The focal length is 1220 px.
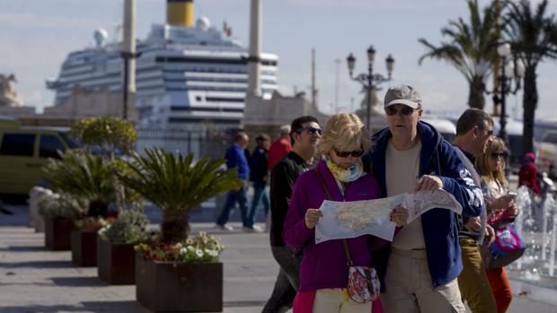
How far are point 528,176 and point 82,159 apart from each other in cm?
996

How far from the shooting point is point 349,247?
18.2ft

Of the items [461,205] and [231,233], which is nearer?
[461,205]

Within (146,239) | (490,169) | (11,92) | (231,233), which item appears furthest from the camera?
(11,92)

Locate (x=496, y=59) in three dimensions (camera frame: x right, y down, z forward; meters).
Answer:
(8.28, -3.69, 46.41)

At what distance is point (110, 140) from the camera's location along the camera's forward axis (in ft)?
54.0

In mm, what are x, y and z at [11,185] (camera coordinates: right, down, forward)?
(-6361, 684, 29062)

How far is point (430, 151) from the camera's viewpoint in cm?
569

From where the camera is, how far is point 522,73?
35344 millimetres

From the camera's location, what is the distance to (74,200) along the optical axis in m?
15.9

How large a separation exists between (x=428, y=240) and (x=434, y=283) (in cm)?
20

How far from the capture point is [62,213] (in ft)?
54.5

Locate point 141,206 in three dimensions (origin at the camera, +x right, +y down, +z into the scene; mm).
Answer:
(-1636, 601, 14578)

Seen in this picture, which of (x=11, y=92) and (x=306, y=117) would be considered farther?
(x=11, y=92)

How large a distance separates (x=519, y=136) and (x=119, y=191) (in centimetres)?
4889

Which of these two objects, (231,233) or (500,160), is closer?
(500,160)

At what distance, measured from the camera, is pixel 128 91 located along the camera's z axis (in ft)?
170

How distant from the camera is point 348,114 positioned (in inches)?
221

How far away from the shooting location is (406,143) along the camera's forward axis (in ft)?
18.8

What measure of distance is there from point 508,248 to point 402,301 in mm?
2120

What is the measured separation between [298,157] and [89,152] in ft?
30.7

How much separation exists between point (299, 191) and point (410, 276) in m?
0.65

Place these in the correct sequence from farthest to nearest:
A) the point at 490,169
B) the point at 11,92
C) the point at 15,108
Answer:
the point at 11,92 → the point at 15,108 → the point at 490,169
